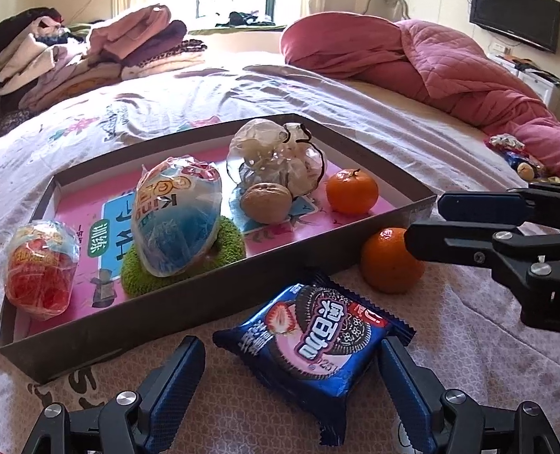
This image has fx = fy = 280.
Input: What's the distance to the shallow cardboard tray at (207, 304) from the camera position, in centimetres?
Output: 13.2 cm
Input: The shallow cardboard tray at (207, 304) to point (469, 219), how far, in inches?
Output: 5.9 in
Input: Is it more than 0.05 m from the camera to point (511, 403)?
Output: Yes
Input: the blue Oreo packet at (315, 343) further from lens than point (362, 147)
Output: No
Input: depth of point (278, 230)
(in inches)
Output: 7.7 in
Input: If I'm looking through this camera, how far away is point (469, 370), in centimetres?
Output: 11.0 cm
